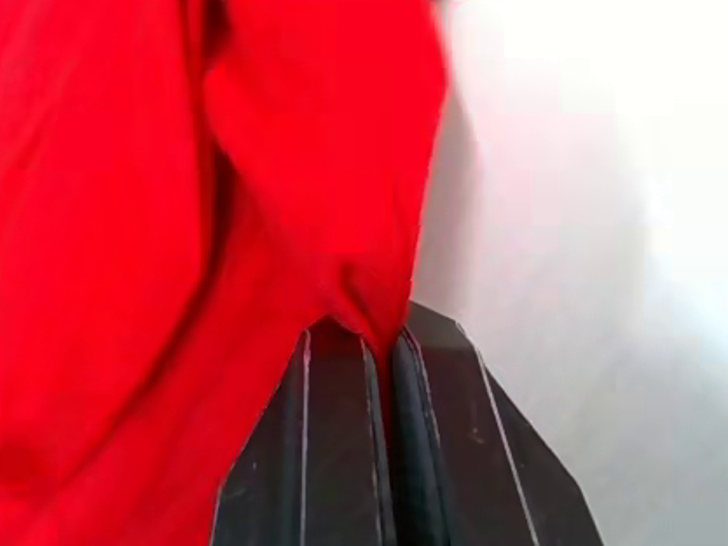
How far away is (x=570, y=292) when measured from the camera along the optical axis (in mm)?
104

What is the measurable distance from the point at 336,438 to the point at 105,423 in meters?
0.08

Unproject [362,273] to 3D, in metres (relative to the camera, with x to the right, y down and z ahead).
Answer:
(0.000, 0.000, 0.085)

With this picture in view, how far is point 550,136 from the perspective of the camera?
0.11 m

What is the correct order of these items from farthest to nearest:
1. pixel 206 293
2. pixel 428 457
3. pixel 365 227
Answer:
1. pixel 206 293
2. pixel 365 227
3. pixel 428 457

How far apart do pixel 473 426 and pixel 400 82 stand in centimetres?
5.9

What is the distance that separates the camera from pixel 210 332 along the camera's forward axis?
12.1 centimetres

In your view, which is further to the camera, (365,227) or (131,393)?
(131,393)

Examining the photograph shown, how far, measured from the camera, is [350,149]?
0.10 m

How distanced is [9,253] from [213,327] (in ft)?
0.19

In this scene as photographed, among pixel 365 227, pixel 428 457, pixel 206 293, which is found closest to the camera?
pixel 428 457

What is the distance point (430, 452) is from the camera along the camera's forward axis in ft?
0.21

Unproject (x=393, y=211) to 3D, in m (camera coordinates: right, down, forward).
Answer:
(0.004, -0.008, 0.094)

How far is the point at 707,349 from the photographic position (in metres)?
0.09

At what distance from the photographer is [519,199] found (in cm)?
10.9

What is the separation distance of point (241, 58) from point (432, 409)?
78 millimetres

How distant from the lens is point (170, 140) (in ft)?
0.41

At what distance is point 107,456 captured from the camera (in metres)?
0.12

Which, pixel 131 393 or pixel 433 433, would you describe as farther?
pixel 131 393

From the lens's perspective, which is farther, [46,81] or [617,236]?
[46,81]

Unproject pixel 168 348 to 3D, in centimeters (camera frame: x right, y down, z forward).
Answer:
(-3.6, 1.4, 12.4)

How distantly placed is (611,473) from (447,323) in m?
0.04

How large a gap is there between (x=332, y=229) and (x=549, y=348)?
3.9cm
